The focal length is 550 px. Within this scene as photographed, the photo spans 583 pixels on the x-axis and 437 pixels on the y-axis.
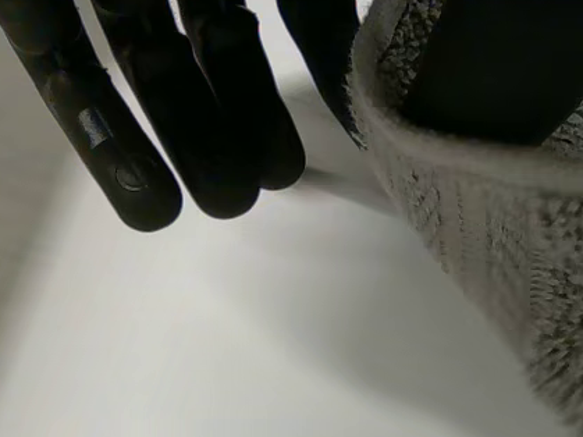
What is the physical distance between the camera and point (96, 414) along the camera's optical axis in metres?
0.40

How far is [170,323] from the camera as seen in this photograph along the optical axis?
0.36 metres

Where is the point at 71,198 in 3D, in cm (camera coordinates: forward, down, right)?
(56.1, -2.1, -22.7)

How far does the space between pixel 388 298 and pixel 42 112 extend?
0.46m

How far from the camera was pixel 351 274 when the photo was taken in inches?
10.35

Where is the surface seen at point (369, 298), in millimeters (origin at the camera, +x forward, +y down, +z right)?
(253, 37, 36)

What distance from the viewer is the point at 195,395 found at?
0.32 meters

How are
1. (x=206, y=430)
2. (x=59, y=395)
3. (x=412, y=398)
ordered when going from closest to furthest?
(x=412, y=398), (x=206, y=430), (x=59, y=395)

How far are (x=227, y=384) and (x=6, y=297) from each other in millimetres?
364

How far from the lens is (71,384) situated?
0.44 metres

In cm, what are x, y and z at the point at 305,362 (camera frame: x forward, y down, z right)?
(26.8, 7.1, 0.7)

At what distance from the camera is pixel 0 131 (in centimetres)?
53.7

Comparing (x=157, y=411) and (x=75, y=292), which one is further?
(x=75, y=292)

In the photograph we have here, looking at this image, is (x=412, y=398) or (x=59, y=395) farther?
(x=59, y=395)

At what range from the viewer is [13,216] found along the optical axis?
55.4cm

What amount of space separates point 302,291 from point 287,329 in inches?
0.83

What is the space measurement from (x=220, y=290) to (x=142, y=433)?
0.11m

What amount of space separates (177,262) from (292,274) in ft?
0.39

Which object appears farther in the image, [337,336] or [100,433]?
[100,433]

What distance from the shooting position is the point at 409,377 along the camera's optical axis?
0.764 ft

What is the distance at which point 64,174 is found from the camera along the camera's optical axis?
1.905 feet

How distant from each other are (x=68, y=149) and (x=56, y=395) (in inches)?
10.31

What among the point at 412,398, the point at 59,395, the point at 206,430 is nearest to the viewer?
the point at 412,398
